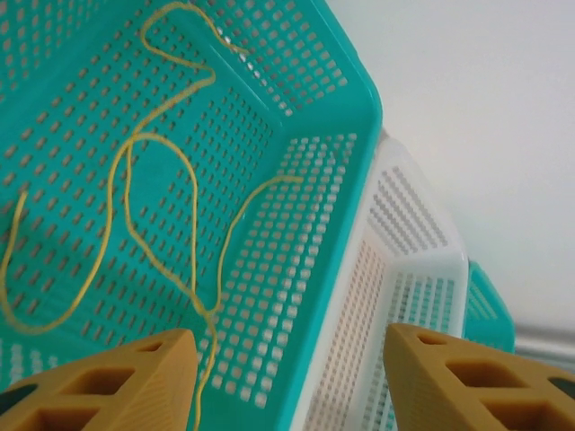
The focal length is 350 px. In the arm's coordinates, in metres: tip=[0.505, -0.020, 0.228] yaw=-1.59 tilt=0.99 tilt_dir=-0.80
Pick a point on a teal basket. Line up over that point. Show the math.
Teal basket: at (292, 108)
Spot straight below the gripper: (62, 301)
Gap right in the image ≈ 0.185 m
Gap up in the image ≈ 0.195 m
Image right, in the arm's axes = (cos(yaw), sin(yaw)) = (cos(-1.59), sin(-1.59)) = (-0.019, -1.000)
Image up, in the arm's axes = (-sin(yaw), cos(yaw)) = (1.000, -0.019)
Move = gap right × image right + gap up × image up = 0.185 × (-0.019, -1.000) + 0.195 × (1.000, -0.019) = (0.191, -0.189) m
Target = tip + move = (0.505, -0.020) + (0.191, -0.189) = (0.696, -0.209) m
Distance to move = √(0.191² + (-0.189)²) = 0.269 m
Lined up already (within 0.02 m)? 0.269 ≥ 0.02, so no
